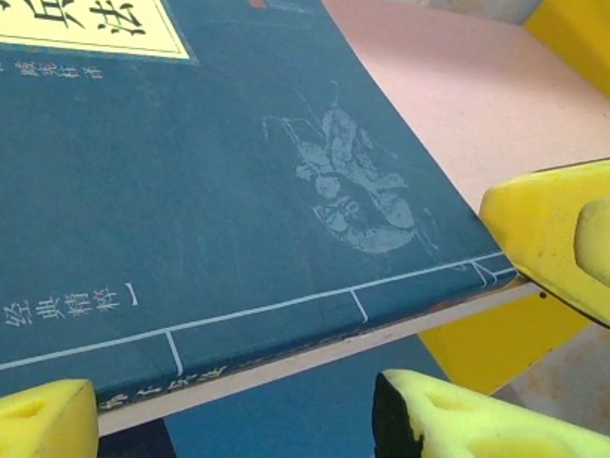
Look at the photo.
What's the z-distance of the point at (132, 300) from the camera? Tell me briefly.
Estimated at 106 millimeters.
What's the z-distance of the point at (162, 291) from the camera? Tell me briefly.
Estimated at 111 millimeters.
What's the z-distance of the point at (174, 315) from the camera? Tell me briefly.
Estimated at 110 millimeters.
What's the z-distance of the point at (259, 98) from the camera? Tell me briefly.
Estimated at 165 millimeters.
